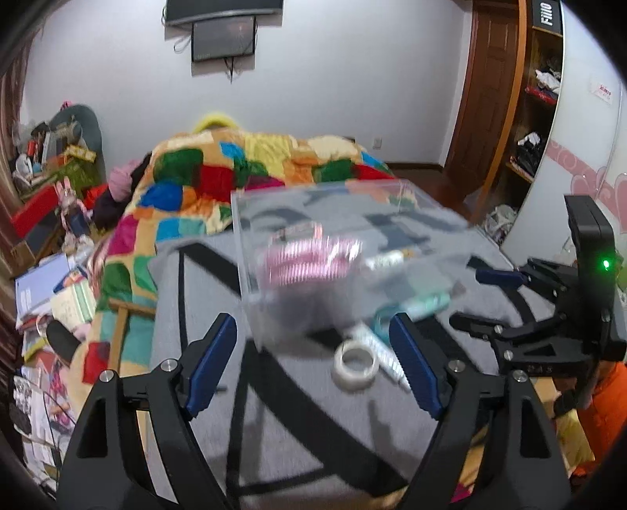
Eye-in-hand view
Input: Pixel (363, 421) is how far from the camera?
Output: 6.1in
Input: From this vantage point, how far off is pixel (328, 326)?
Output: 8.7in
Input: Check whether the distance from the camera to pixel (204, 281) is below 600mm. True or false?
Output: true
